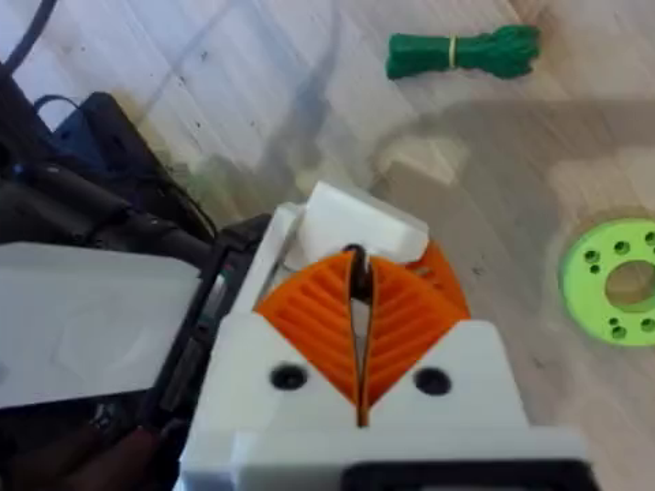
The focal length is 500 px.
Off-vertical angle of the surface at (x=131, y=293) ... 25 deg
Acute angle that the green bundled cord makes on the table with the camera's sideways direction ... 0 deg
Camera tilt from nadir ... 22 deg
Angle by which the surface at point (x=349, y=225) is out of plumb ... 87 deg
